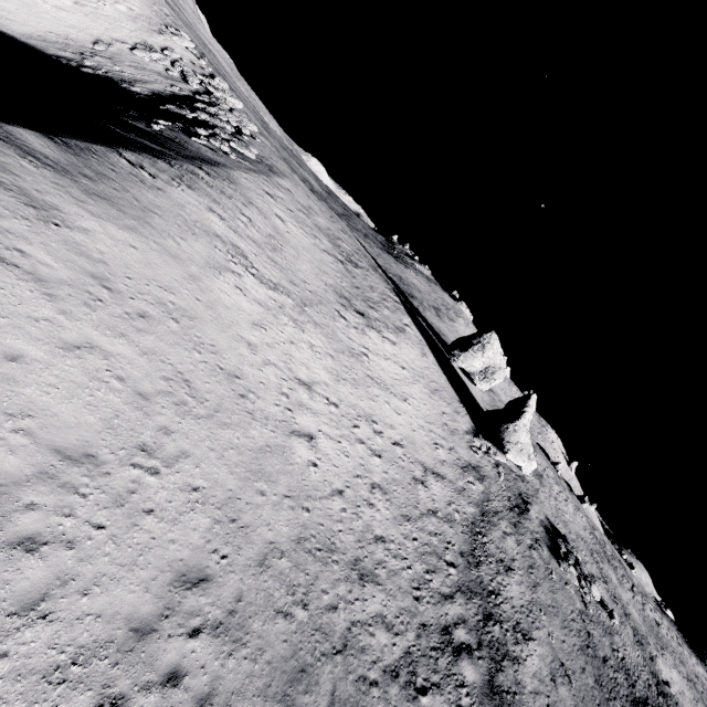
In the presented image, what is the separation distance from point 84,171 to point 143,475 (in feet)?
39.2

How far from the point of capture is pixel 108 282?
38.0 ft

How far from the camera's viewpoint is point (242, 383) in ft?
48.1

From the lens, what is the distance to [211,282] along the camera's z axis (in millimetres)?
16219

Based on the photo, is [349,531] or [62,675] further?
[349,531]

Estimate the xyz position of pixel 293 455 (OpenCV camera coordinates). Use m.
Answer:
(-2.54, 4.32, 14.94)

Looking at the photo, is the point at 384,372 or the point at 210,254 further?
the point at 384,372

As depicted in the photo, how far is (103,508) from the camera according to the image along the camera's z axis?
26.8ft

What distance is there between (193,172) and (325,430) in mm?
16933

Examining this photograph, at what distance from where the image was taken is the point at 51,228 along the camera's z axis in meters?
10.8

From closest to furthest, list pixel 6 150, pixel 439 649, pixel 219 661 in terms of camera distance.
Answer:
1. pixel 219 661
2. pixel 6 150
3. pixel 439 649

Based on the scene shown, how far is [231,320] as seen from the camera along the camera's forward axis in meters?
16.1

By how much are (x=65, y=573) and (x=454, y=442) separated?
26.4m

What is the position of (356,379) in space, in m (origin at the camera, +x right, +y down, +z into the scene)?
(0.18, 1.70, 23.17)

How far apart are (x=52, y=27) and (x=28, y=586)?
2145 inches

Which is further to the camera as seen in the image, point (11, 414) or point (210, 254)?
point (210, 254)

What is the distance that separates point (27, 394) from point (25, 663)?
202 inches

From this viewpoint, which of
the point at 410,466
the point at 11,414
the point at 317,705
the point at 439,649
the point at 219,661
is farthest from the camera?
the point at 410,466

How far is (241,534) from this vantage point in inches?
432

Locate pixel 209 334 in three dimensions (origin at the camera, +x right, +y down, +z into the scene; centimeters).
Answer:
(-590, -79, 1448)

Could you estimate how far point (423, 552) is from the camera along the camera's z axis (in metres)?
18.1

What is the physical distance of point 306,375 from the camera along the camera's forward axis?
62.4 feet

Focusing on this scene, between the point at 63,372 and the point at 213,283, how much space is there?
828 cm
